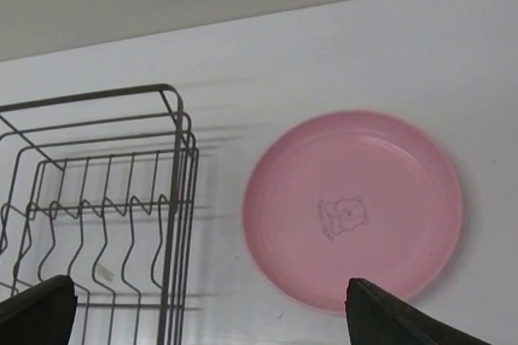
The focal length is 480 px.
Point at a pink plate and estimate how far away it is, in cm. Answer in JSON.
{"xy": [354, 194], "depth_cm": 46.0}
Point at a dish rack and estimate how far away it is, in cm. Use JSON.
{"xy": [86, 176], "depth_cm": 57.0}
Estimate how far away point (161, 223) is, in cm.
51.4
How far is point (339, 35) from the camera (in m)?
0.520
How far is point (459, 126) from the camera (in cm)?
45.1
